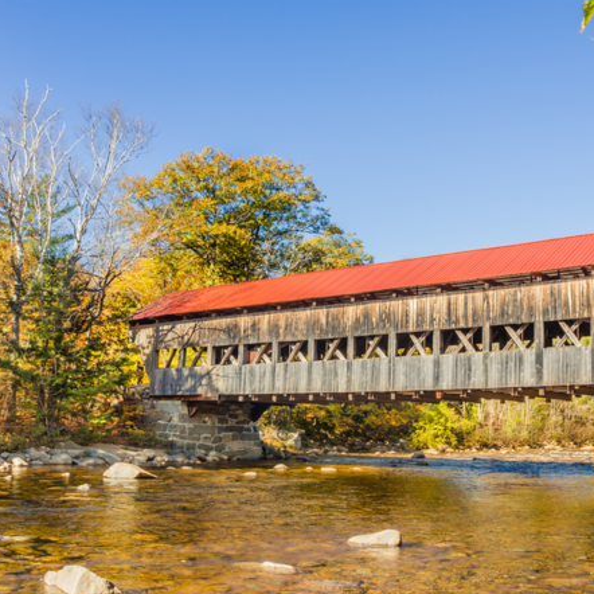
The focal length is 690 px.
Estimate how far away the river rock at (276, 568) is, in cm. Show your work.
Opposite edges: (260, 564), (296, 570)
Real size ~ 33.6 cm
Size in pixels = sqrt((296 - 260)**2 + (570 - 564)**2) = 36 px
Distance from the camera = focal length * real size / size in pixels = 690 * 33.6 / 36 = 644.0 cm
